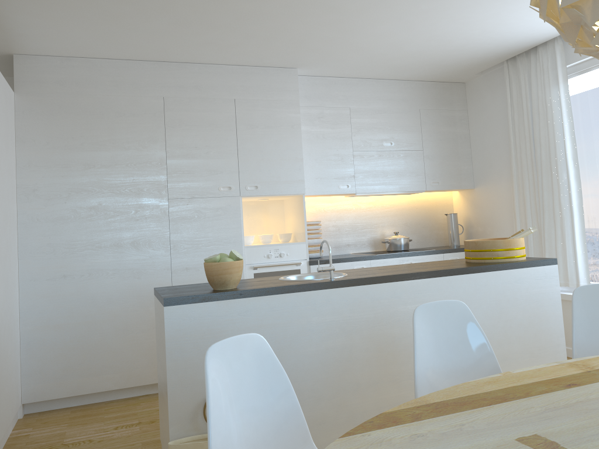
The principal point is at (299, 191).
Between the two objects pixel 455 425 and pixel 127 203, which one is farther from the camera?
pixel 127 203

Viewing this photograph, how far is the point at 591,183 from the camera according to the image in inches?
168

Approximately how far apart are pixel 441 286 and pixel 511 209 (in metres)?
2.45

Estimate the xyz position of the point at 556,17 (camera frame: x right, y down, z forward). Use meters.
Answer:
(0.73, -0.50, 1.47)

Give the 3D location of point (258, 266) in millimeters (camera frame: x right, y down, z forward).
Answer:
(-352, 642, 4424)

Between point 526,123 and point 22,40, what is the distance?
13.7 ft

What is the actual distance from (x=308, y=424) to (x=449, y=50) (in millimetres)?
3312

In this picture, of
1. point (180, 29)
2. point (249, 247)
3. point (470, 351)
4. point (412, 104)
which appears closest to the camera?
point (470, 351)

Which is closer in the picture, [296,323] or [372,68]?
[296,323]

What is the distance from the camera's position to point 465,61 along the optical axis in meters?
4.84

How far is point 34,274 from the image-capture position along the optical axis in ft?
12.6

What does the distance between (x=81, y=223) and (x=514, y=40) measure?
3817 millimetres

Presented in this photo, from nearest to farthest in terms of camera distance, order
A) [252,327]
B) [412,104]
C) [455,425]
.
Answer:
[455,425]
[252,327]
[412,104]

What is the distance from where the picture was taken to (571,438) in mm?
1153

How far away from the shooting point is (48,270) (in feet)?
12.8

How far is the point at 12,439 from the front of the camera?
3.34 m

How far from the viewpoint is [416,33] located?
4.05m

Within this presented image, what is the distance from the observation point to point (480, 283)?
304 centimetres

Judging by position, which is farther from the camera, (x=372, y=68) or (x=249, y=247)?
(x=372, y=68)

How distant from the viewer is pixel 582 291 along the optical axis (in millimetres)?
2331

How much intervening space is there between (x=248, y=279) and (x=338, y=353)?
0.73 m

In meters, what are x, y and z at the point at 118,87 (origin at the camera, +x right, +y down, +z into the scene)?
(-1.46, -0.84, 4.18)

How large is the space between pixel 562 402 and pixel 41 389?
3.66 meters
